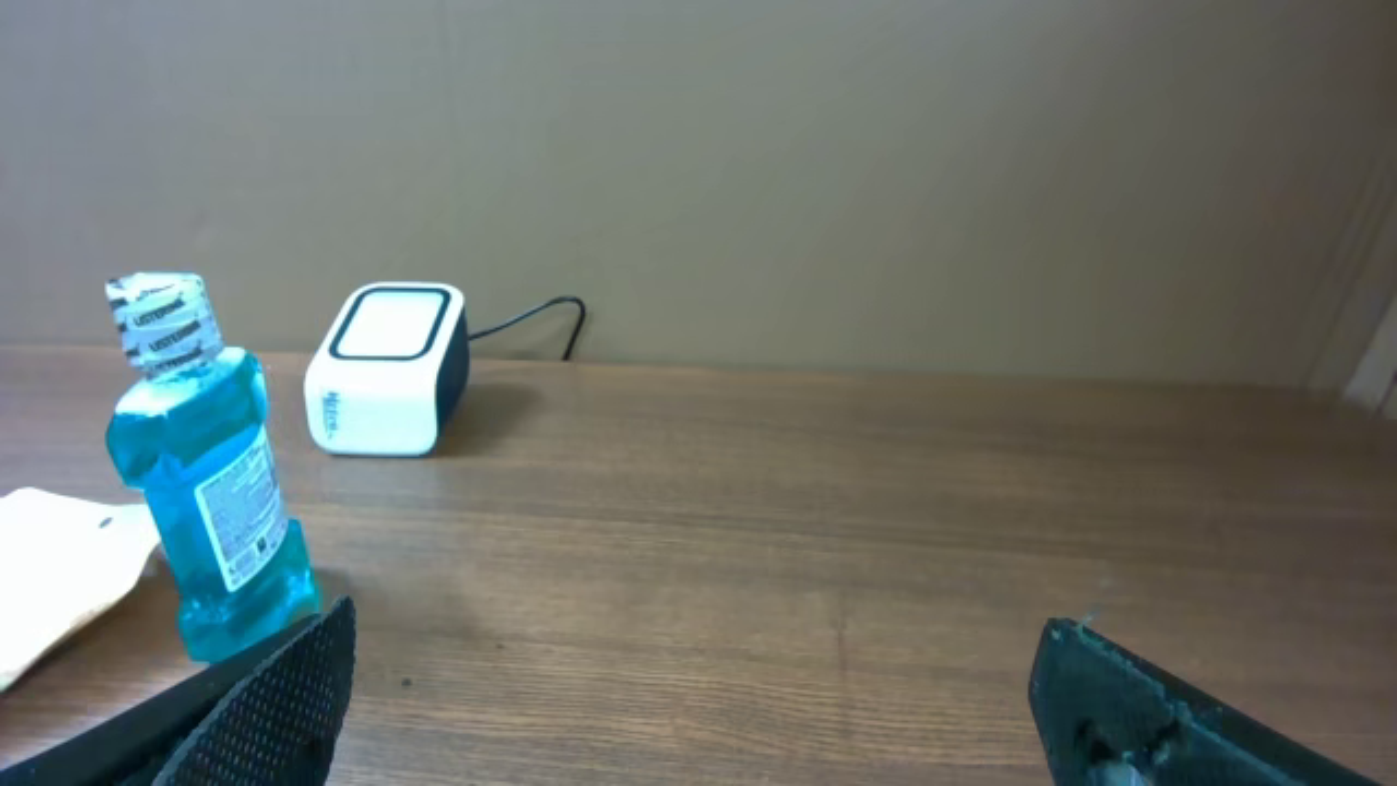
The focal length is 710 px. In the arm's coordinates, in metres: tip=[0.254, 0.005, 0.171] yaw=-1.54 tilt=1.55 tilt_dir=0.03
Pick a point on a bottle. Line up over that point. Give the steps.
Bottle: at (186, 433)
Where the gripper would land: below the picture
Offset right in the picture ~ -0.197 m
Offset up in the picture ~ 0.168 m
Picture right, in the arm's axes = (cos(yaw), sin(yaw)) = (cos(-1.54), sin(-1.54)) = (0.031, -1.000)
Picture up, in the arm's axes = (-sin(yaw), cos(yaw)) = (1.000, 0.031)
Move = offset right * picture right + offset up * picture up = -0.197 * (0.031, -1.000) + 0.168 * (1.000, 0.031) = (0.162, 0.202) m
Goal = tip + move = (0.254, 0.005) + (0.162, 0.202) = (0.416, 0.207) m
Distance to move = sqrt(0.162**2 + 0.202**2) = 0.259 m
Lined up before moving (within 0.02 m)? 0.259 >= 0.02, so no
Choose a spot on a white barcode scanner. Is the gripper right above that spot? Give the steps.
White barcode scanner: at (389, 363)
Where the gripper would land: below the picture
Offset right in the picture ~ -0.203 m
Offset up in the picture ~ 0.365 m
Picture right, in the arm's axes = (cos(yaw), sin(yaw)) = (cos(-1.54), sin(-1.54)) = (0.031, -1.000)
Picture up, in the arm's axes = (-sin(yaw), cos(yaw)) = (1.000, 0.031)
Move = offset right * picture right + offset up * picture up = -0.203 * (0.031, -1.000) + 0.365 * (1.000, 0.031) = (0.359, 0.214) m
Goal = tip + move = (0.254, 0.005) + (0.359, 0.214) = (0.613, 0.219) m
Distance to move = sqrt(0.359**2 + 0.214**2) = 0.418 m
Lined up (within 0.02 m)? 0.418 >= 0.02, so no
